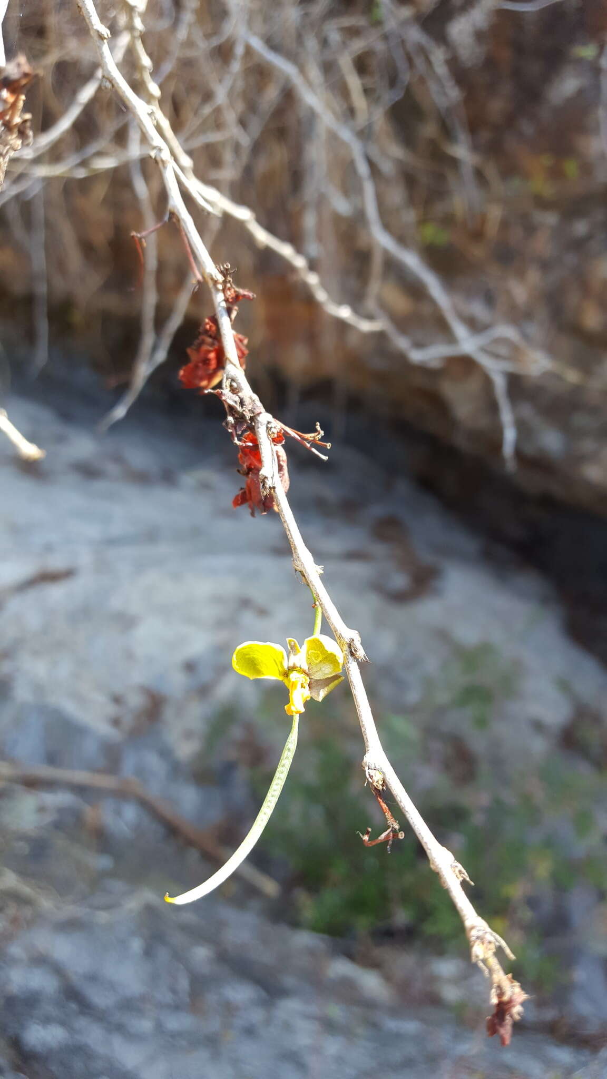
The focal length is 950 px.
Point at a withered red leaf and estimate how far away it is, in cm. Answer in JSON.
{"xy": [506, 1009], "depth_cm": 19.7}
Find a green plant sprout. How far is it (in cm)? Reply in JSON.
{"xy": [300, 687], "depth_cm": 22.1}
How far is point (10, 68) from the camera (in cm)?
24.8
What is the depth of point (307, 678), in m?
0.225
